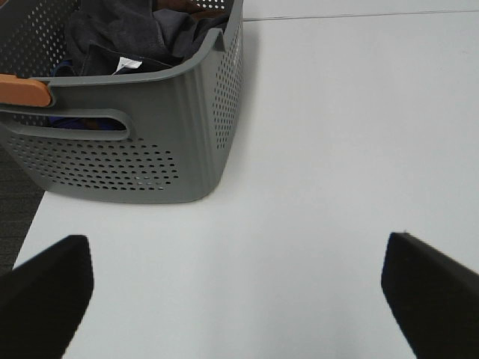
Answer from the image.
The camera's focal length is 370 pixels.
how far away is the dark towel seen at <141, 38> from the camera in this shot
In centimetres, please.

44.0 centimeters

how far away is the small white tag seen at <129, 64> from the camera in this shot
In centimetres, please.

41.2 centimeters

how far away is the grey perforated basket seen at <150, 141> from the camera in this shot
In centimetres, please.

34.0 centimeters

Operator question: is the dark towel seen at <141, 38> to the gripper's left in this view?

Yes

